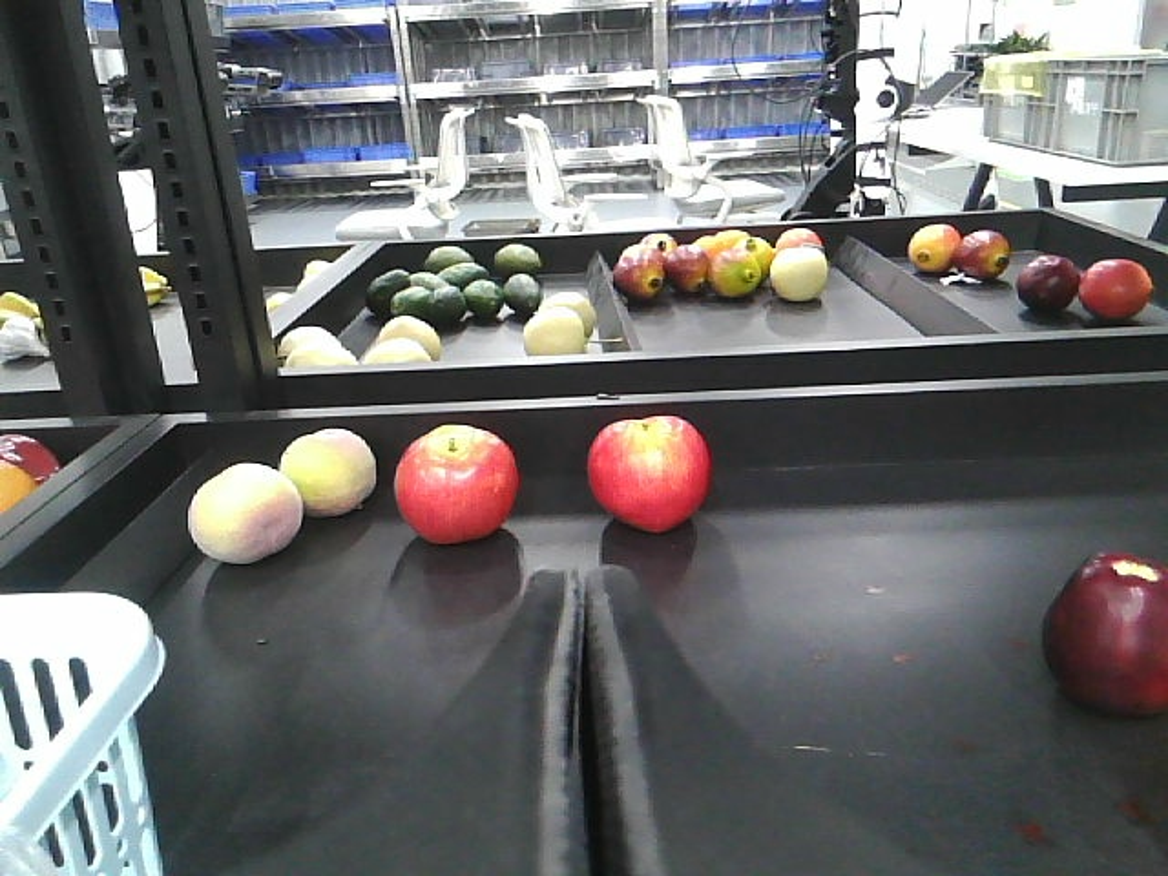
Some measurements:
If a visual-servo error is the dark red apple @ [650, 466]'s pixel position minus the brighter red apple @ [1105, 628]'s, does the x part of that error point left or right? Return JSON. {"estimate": "left"}
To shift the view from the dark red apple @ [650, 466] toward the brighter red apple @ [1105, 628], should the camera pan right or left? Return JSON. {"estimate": "right"}
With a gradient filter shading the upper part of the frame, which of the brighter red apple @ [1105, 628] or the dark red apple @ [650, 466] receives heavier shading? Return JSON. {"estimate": "the dark red apple"}
